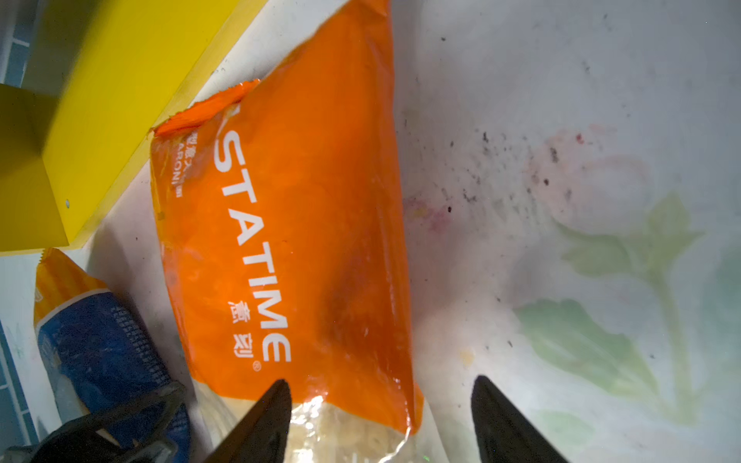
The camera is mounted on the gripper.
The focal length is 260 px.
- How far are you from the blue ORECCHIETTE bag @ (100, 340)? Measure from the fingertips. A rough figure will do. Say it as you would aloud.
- Twenty-nine centimetres
